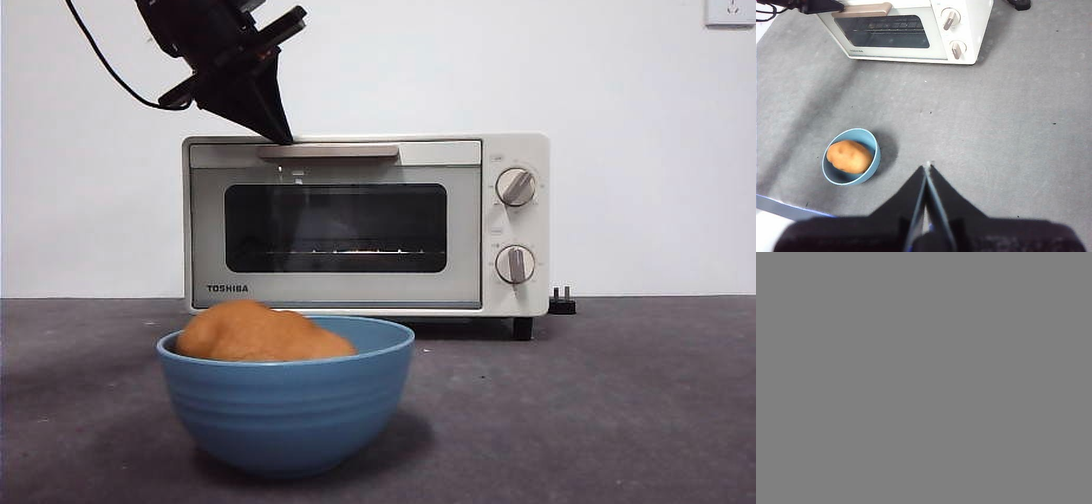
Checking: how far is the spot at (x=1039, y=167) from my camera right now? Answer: Around 42 centimeters.
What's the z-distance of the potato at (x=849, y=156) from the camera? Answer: Looks like 46 centimeters.
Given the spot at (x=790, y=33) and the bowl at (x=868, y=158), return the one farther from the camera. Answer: The spot at (x=790, y=33) lies farther out.
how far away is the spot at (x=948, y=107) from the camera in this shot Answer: Roughly 53 centimeters.
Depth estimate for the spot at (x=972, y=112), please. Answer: The depth is 51 centimeters.
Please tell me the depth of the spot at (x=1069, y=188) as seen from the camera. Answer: Approximately 39 centimeters.
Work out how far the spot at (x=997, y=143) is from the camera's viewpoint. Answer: Close to 46 centimeters.
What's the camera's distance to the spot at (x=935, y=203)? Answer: Estimated at 9 centimeters.
